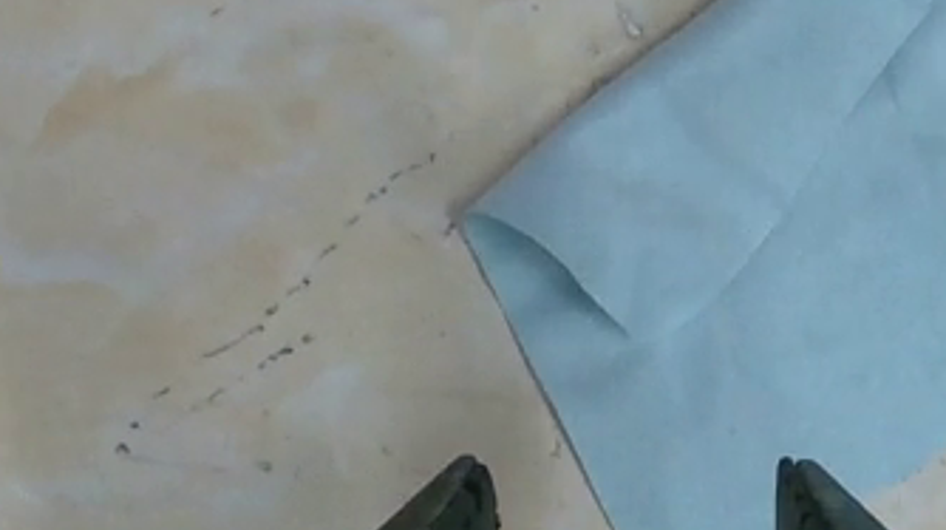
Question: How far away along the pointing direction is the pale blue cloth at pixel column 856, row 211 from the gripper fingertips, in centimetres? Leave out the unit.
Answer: 7

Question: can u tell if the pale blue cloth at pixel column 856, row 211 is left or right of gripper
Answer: right

